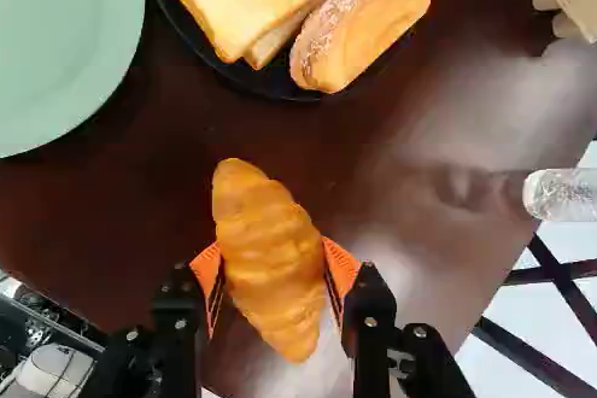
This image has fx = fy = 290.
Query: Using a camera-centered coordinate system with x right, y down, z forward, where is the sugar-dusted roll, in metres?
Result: 0.085, -0.149, 0.220
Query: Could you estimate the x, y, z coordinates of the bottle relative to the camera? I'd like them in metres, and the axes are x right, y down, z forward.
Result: 0.314, 0.001, 0.304
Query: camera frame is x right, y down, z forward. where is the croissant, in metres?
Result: -0.003, 0.025, 0.161
